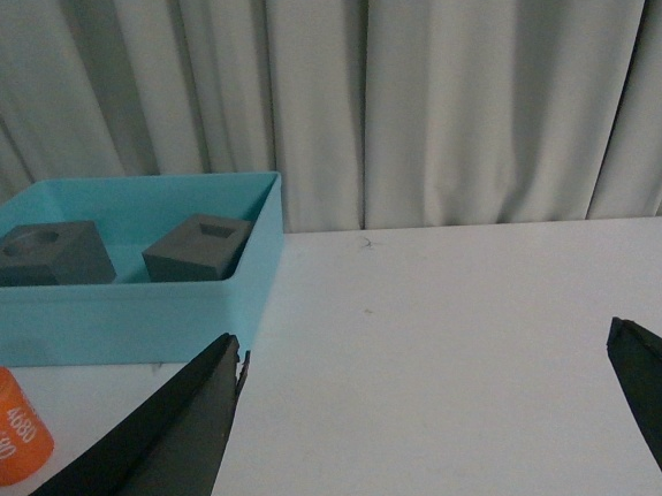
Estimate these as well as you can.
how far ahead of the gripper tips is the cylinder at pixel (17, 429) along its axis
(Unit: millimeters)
140 mm.
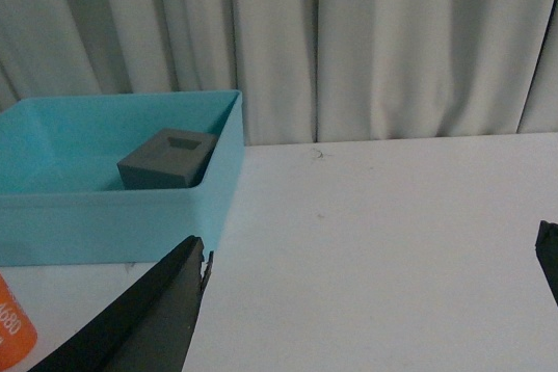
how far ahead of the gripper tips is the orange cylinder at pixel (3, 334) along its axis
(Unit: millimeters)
136 mm.
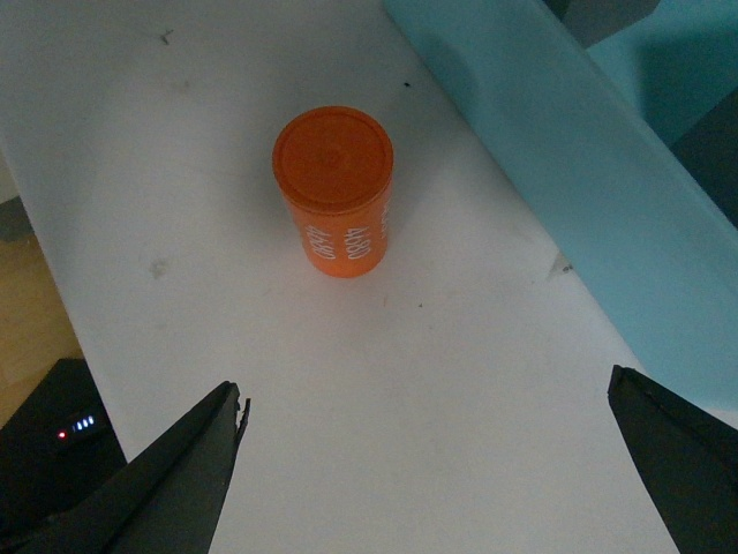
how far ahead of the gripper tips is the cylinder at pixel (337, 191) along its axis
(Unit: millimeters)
83 mm.
